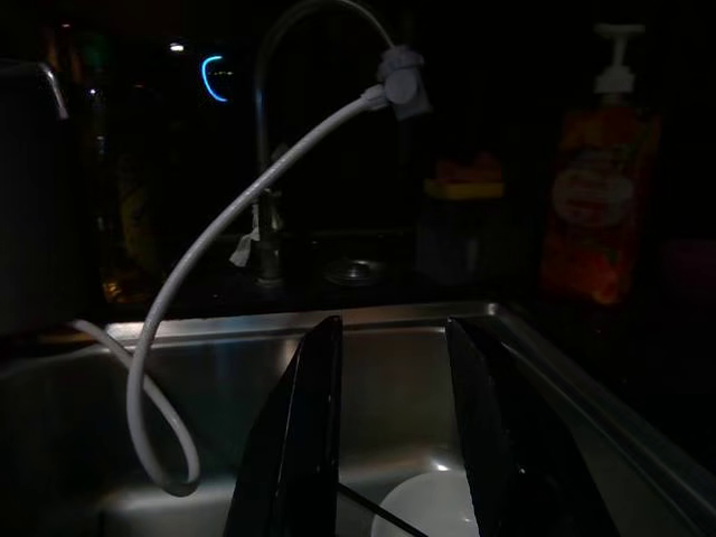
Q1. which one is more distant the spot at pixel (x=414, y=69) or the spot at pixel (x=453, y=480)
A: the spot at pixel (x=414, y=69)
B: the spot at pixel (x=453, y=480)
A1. B

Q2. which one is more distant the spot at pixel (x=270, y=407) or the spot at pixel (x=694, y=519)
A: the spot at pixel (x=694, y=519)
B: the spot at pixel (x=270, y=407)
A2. A

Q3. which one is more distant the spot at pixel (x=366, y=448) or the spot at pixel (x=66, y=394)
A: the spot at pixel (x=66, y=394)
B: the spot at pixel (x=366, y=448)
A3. B

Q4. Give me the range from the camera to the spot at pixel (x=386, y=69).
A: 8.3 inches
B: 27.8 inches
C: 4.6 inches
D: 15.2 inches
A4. D

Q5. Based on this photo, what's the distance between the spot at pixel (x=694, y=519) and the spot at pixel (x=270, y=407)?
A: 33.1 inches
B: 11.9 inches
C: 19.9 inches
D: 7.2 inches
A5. B

